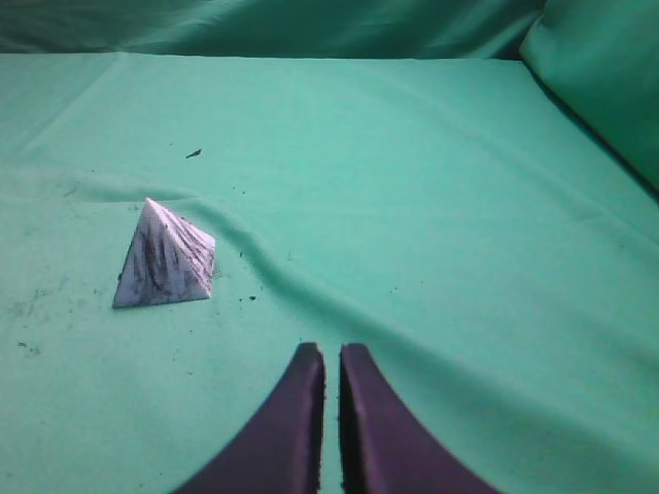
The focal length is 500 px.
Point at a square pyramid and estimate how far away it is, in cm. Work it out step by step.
Pixel: (166, 258)
Edge pixels: (128, 251), (213, 280)
Apparent span = √((213 - 128)² + (280 - 251)²) = 90 px
Actual span ≈ 5.5 cm
Depth = focal length · actual span / apparent span = 500 · 5.5 / 90 = 30.6 cm
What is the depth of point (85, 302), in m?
0.319
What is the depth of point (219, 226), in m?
0.381
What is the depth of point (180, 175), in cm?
44.0
